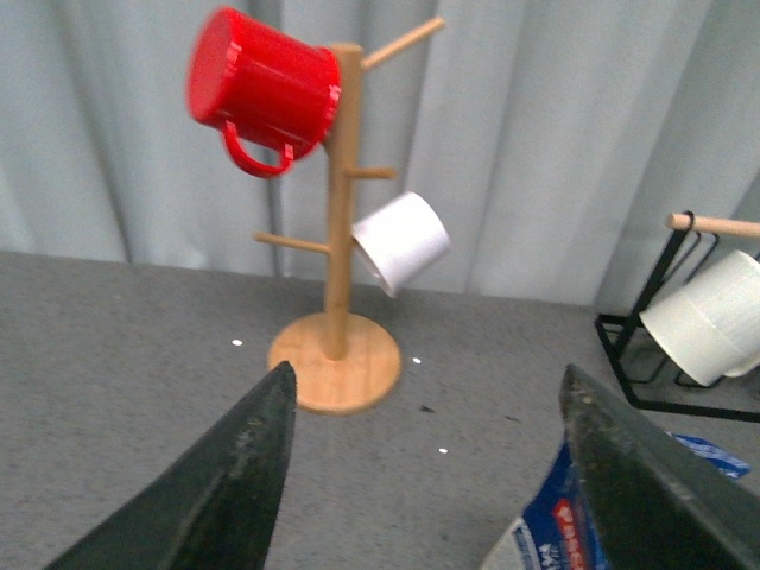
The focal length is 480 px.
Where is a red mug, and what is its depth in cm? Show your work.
Location: (265, 88)
Endpoints: (189, 69), (329, 128)
Apparent size = sqrt((329 - 189)^2 + (128 - 69)^2) = 152 px
True size ≈ 9.2 cm
Depth = focal length * true size / apparent size = 480 * 9.2 / 152 = 29.1 cm
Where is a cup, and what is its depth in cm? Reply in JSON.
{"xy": [705, 323], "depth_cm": 39.2}
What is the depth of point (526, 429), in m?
0.436
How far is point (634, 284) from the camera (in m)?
0.593
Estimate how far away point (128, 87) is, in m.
0.470
